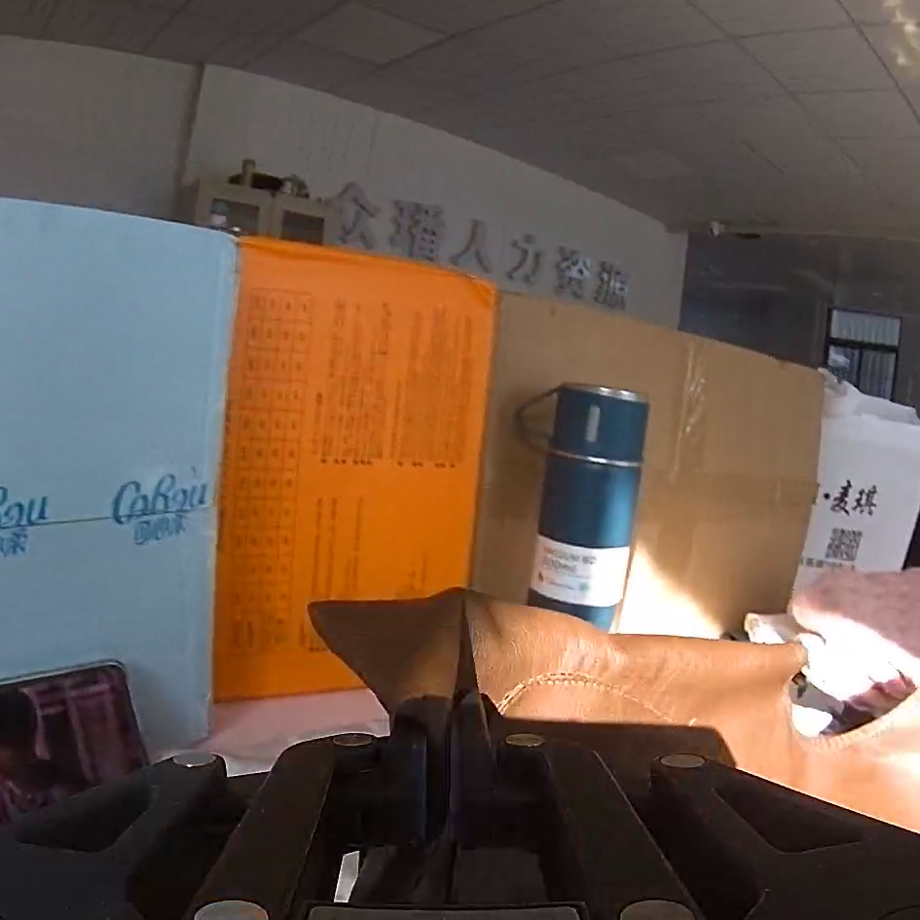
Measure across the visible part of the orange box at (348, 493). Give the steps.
Actual size ≈ 29.0 cm
Endpoints: (330, 690), (370, 255)
Size in the image = √((370 − 330)² + (690 − 255)²) = 437 px
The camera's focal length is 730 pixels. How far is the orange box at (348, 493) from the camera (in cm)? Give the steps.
Depth = focal length × actual size ÷ size in the image = 730 × 29.0 ÷ 437 = 48.4 cm
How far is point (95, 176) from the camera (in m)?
3.193
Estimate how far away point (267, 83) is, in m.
3.585
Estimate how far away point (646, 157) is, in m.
4.310
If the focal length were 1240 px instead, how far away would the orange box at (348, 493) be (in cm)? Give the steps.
Depth = focal length × actual size ÷ size in the image = 1240 × 29.0 ÷ 437 = 82.3 cm
